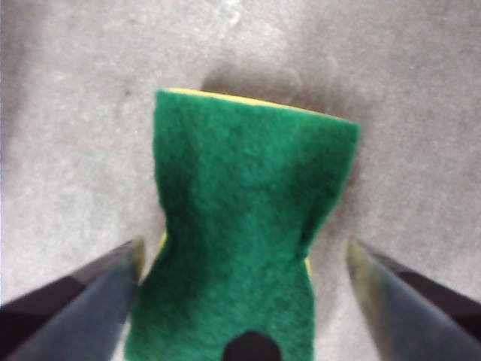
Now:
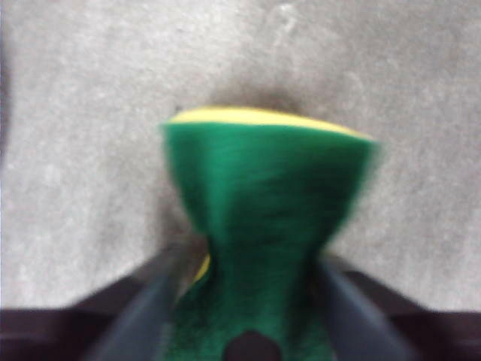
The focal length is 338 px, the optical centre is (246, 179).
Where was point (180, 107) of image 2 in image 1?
[129, 92]
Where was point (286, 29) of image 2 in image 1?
[231, 24]
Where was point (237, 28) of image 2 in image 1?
[185, 20]
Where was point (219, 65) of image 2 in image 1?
[166, 54]
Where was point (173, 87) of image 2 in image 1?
[124, 73]
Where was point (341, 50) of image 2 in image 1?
[283, 45]
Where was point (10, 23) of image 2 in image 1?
out of view
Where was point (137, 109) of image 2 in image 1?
[90, 92]
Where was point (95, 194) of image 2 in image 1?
[51, 167]
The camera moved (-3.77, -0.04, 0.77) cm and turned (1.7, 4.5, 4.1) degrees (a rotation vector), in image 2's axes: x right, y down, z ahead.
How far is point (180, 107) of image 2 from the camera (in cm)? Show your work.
Match in image 1: (129, 92)
Lens distortion: small
With the camera's turn undone = (129, 92) rotated by (-1.7, -4.5, -4.1) degrees = (94, 110)
Parallax in x = 94 − 180 = -86 px
Pixels from centre = 94 − 246 = -152 px
Depth = (focal length × move right − pixels from centre × move ahead) ÷ parallax = (338 × (-3.77) − (-152) × 0.77) ÷ (-86) = (-1274.26 − (-117.04)) ÷ (-86) = -1157.22 ÷ (-86) = 13.5 cm
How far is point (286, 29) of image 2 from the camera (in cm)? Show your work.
Match in image 1: (231, 24)
Lens distortion: small
With the camera's turn undone = (231, 24) rotated by (-1.7, -4.5, -4.1) degrees = (194, 37)
Parallax in x = 194 − 286 = -92 px
Pixels from centre = 194 − 246 = -52 px
Depth = (focal length × move right − pixels from centre × move ahead) ÷ parallax = (338 × (-3.77) − (-52) × 0.77) ÷ (-92) = (-1274.26 − (-40.04)) ÷ (-92) = -1234.22 ÷ (-92) = 13.4 cm
